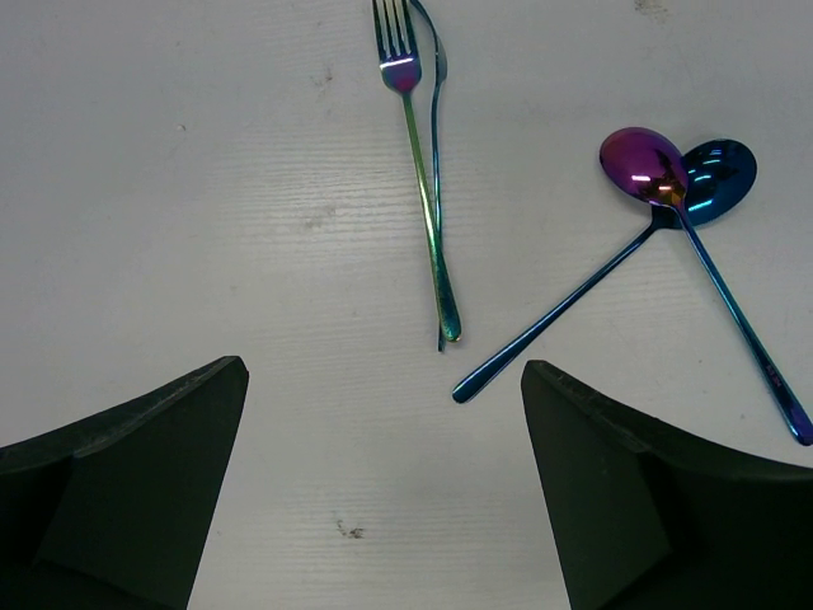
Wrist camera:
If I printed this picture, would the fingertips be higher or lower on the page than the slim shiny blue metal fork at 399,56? lower
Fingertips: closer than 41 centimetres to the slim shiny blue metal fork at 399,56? yes
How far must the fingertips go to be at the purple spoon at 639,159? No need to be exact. approx 21 centimetres
